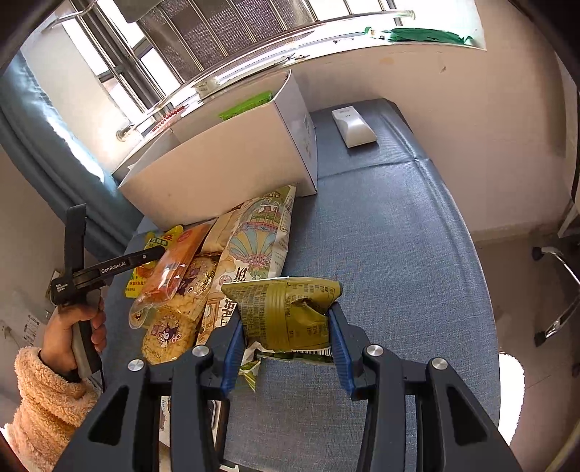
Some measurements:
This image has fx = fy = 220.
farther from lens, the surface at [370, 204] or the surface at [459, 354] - The surface at [370, 204]
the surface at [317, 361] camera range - 10.3 cm
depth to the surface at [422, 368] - 6.2 cm
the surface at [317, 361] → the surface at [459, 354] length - 10.5 cm
